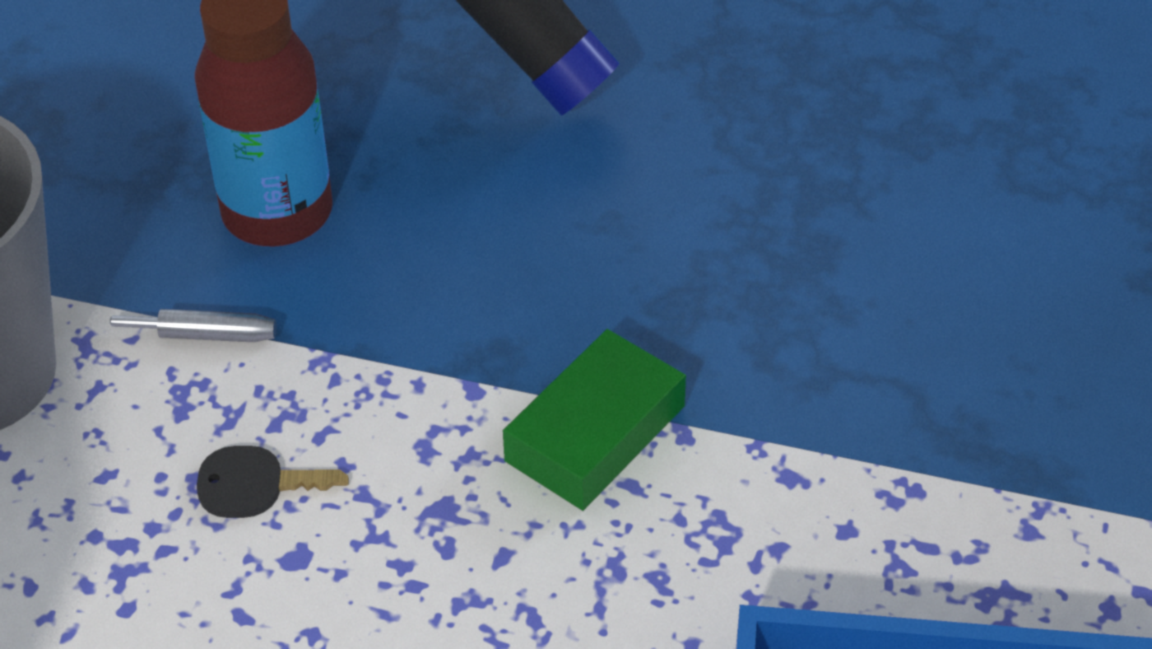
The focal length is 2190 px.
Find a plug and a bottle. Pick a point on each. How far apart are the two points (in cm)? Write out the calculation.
Plug: at (204, 325), depth ≈ 77.1 cm
Bottle: at (262, 123), depth ≈ 76.2 cm
Offset in the image plane ≈ 7.4 cm
Depth offset = 77.1 − 76.2 = 0.9 cm
Distance = √(offset in the image plane² + depth offset²) = √(7.4² + 0.9²) = 7.5 cm
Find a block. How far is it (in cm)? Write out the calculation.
Location: (594, 418)
Opposite edges: (534, 479), (653, 356)
Span in pixels = √((653 − 534)² + (479 − 356)²) = 171 px
Real span ≈ 6.0 cm
Depth = focal length × real span ÷ span in pixels = 2190 × 6.0 ÷ 171 = 76.8 cm
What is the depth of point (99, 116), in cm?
85.6
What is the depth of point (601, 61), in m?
0.824
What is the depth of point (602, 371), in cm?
74.3
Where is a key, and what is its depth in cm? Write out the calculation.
Location: (253, 481)
Opposite edges: (197, 481), (348, 481)
Span in pixels = 348 − 197 = 151 px
Real span ≈ 5.1 cm
Depth = focal length × real span ÷ span in pixels = 2190 × 5.1 ÷ 151 = 74.0 cm
